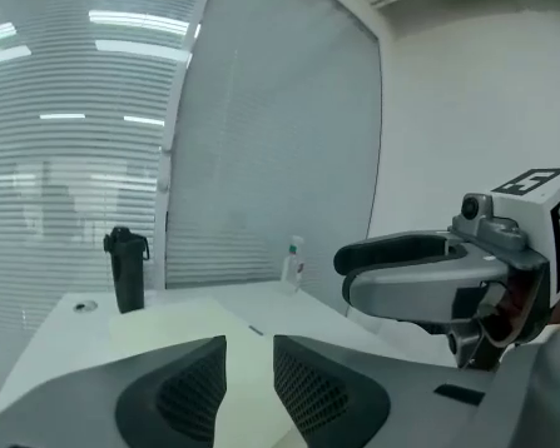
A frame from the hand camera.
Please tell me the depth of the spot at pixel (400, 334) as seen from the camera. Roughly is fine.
Approx. 86 cm.
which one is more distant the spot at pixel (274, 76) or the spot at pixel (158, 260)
The spot at pixel (274, 76).
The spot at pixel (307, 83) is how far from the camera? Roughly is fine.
Approx. 76 cm.
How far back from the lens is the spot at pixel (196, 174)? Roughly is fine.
Approx. 56 cm.
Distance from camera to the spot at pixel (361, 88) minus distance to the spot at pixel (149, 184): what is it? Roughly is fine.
Approx. 50 cm.
